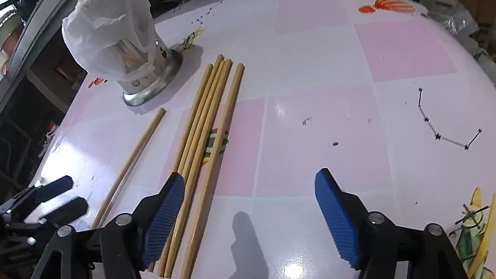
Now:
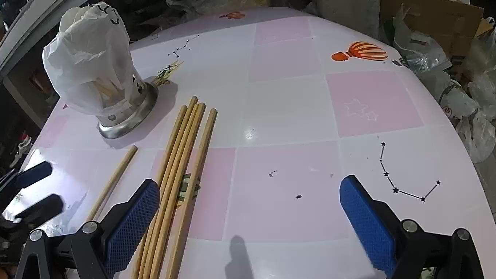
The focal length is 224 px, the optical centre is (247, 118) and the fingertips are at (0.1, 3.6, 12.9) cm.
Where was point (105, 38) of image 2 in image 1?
[124, 1]
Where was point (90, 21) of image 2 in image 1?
out of view
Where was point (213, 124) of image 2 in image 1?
[240, 78]
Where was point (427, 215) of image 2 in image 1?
[472, 165]
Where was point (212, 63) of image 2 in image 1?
[237, 24]
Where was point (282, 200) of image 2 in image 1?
[318, 148]
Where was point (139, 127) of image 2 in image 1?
[164, 91]
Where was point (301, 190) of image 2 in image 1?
[338, 136]
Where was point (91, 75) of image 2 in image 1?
[112, 39]
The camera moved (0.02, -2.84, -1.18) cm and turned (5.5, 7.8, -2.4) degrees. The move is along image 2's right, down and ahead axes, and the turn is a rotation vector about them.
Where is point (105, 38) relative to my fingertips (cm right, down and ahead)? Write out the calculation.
Same point in image 1: (124, 1)
Lens distortion: too large to triangulate
Estimated depth ≈ 21.0 cm
Right of the camera ≈ -16.6 cm
Down from the camera ≈ -9.4 cm
Offset = (right, down, depth) - fingertips = (-16.6, -9.4, 21.0) - (0.1, 3.6, 12.9) = (-16.7, -13.0, 8.1) cm
Between the fingers? no
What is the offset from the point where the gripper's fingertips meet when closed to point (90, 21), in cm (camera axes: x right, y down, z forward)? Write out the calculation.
Same point in image 1: out of view, so can't triangulate
Estimated depth ≈ 18.8 cm
Right of the camera ≈ -17.7 cm
Down from the camera ≈ -11.0 cm
Offset = (right, down, depth) - fingertips = (-17.7, -11.0, 18.8) - (0.1, 3.6, 12.9) = (-17.8, -14.6, 5.9) cm
Between the fingers? no
